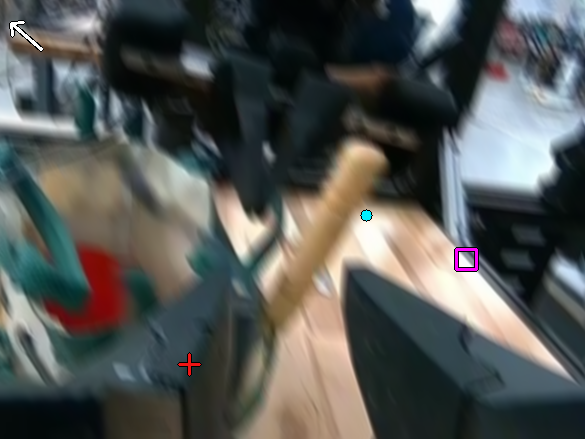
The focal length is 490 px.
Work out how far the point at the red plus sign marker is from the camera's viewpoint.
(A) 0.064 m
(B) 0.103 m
A
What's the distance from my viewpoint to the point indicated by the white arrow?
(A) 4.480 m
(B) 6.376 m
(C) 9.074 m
A
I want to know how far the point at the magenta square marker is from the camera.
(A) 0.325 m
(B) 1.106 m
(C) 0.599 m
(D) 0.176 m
C
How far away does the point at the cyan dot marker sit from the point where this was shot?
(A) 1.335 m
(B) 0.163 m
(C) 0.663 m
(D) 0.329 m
C
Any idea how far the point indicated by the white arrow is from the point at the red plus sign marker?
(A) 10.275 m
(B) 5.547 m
B
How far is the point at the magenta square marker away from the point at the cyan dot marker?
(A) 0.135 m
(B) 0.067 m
A
